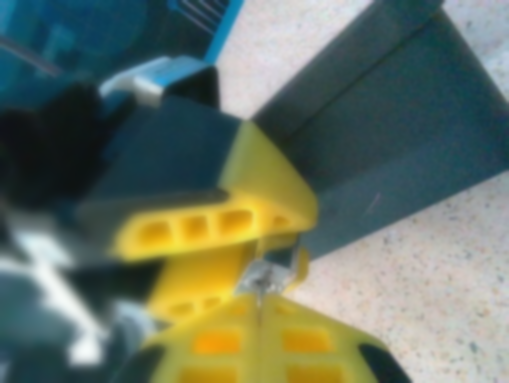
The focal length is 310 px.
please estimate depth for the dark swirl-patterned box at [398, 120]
10.7 cm
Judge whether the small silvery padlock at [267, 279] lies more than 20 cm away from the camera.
no
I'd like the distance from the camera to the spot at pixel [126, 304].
11.3 cm
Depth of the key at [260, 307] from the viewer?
8.1 cm
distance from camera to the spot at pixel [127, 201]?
7.8 cm
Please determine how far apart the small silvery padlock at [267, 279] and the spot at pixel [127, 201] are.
5.0 cm
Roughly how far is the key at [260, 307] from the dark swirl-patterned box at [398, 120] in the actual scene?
7.8 cm
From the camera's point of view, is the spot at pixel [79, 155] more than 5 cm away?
yes
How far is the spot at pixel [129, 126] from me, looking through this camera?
11.0 cm
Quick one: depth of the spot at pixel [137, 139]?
9.6 cm
